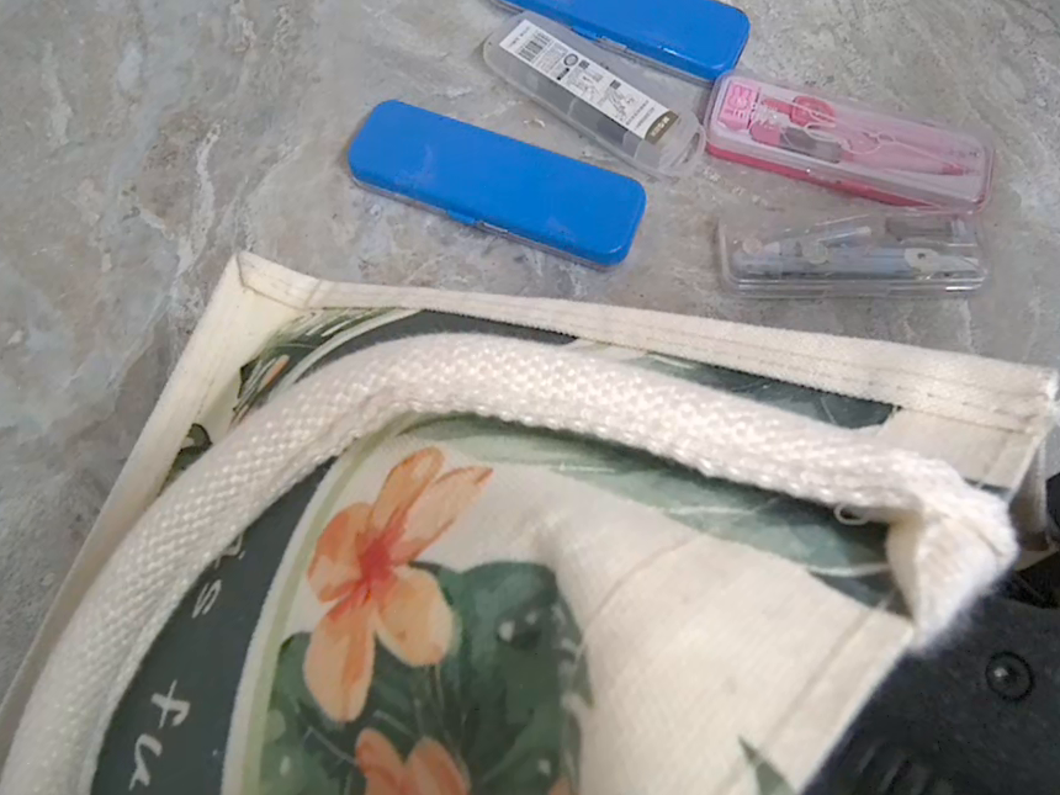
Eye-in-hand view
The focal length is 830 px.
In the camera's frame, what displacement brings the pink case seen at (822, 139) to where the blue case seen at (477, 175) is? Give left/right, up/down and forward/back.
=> 18.8 cm left, 2.2 cm down, 1.4 cm back.
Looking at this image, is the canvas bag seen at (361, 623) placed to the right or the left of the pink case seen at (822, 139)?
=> Left.
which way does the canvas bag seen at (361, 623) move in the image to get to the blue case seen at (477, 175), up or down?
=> Up.
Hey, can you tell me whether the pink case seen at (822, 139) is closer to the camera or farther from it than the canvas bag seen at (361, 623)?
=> Farther.
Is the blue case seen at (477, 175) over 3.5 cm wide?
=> Yes.
